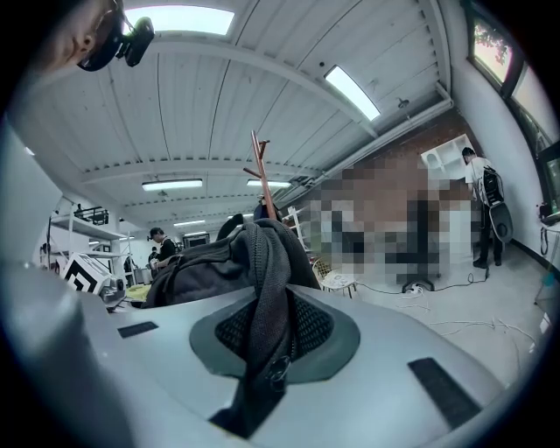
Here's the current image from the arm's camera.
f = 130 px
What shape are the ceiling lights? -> The ceiling lights are rectangular.
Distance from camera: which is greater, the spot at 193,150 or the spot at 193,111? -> The spot at 193,150.
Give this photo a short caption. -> Fisheye view of a bright workshop
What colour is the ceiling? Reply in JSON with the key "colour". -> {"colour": "white"}
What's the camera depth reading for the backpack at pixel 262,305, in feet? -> 0.3 feet.
